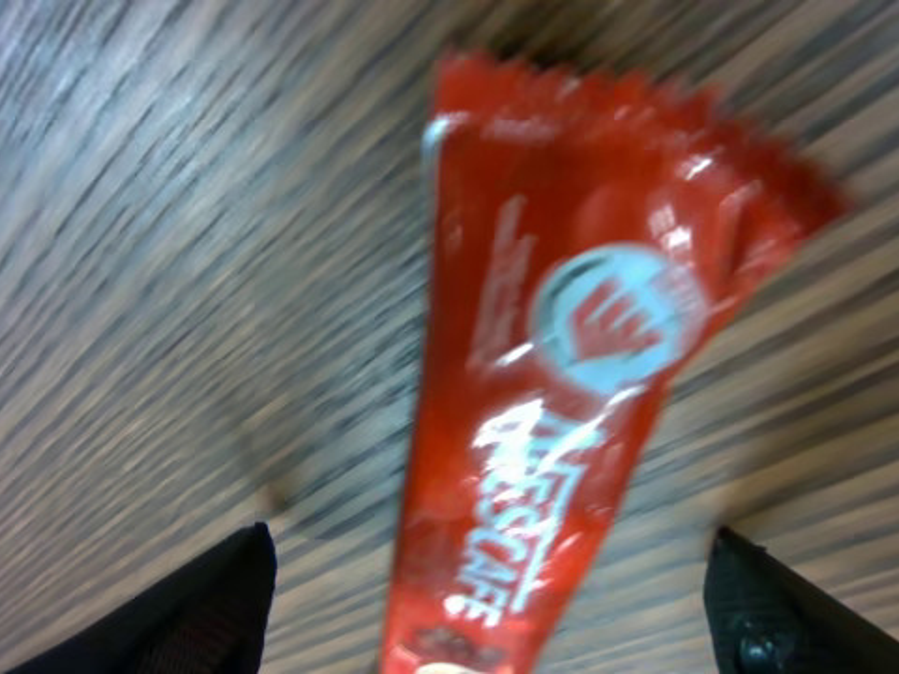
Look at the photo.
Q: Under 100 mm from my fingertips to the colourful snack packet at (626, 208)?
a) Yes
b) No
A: a
